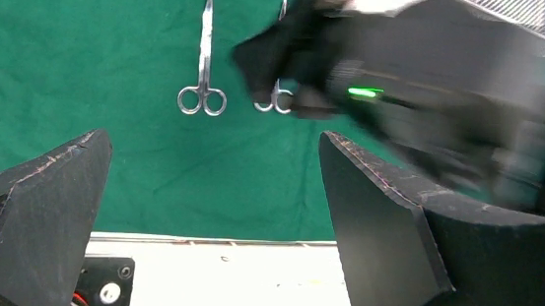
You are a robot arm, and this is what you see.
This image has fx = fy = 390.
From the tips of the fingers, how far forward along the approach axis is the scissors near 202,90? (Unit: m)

0.195

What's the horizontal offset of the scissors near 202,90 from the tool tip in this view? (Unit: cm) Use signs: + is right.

-2.3

